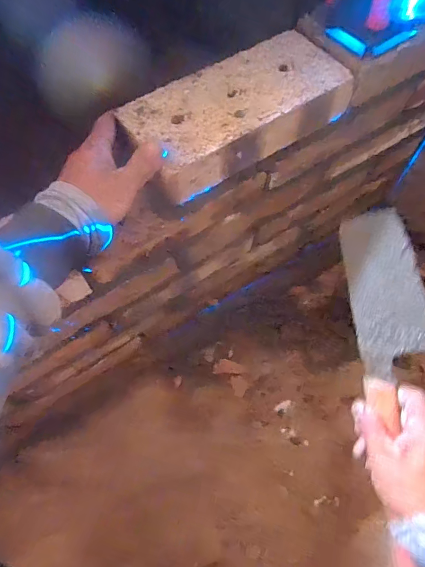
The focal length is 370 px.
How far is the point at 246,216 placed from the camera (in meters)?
0.50

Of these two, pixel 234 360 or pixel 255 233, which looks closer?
pixel 255 233

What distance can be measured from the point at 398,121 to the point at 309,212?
178mm

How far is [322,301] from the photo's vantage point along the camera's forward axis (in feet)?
2.39

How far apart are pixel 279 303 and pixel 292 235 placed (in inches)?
5.54

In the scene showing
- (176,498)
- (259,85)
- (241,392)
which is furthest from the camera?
(241,392)

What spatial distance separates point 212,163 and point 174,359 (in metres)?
0.40

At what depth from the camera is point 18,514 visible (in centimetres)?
59.9

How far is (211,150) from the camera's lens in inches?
13.64

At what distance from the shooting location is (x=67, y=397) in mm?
643

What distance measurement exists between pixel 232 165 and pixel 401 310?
236mm

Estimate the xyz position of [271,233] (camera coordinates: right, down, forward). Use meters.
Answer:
(0.095, -0.081, 0.599)

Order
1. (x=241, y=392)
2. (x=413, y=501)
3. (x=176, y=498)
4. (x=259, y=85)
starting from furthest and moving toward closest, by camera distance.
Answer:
(x=241, y=392) → (x=176, y=498) → (x=259, y=85) → (x=413, y=501)

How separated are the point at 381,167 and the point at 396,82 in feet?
0.78

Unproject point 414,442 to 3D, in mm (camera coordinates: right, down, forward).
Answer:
(190, 149, 351)

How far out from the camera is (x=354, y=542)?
0.56m

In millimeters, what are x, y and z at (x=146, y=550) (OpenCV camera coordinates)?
(-91, 369, 516)

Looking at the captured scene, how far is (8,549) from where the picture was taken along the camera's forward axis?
1.904 feet

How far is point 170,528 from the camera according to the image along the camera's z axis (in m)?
0.52

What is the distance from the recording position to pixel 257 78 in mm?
390

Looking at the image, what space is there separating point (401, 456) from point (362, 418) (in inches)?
1.95

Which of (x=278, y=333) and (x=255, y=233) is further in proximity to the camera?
(x=278, y=333)

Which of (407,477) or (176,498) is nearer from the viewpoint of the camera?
(407,477)
